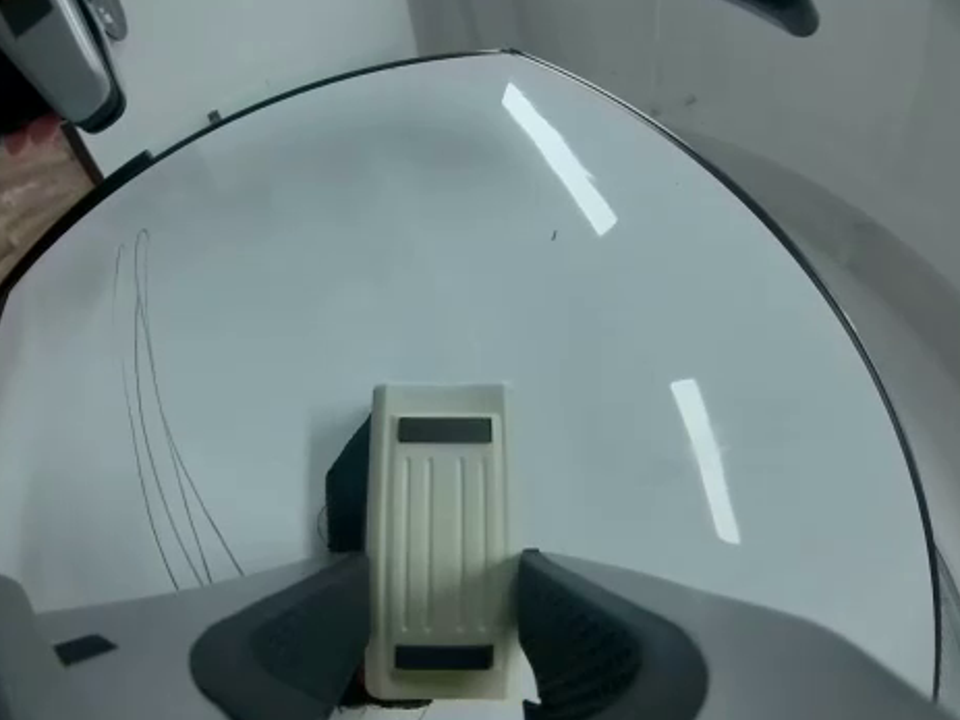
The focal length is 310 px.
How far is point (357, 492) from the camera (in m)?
0.122
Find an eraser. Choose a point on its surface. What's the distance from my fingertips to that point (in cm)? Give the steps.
Where the fingertips would meet: at (421, 555), depth ≈ 10.7 cm
Eraser: at (442, 519), depth ≈ 9.5 cm
Forward = object depth - fingertip depth = 9.5 - 10.7 = -1.2 cm
Right of the fingertips ≈ 0.8 cm
Down from the fingertips ≈ -1.8 cm
Total distance = √(forward² + right² + down²) = √((-1.2)² + 0.8² + (-1.8)²) = 2.3 cm
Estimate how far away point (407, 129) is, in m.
0.214
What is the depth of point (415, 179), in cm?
18.6
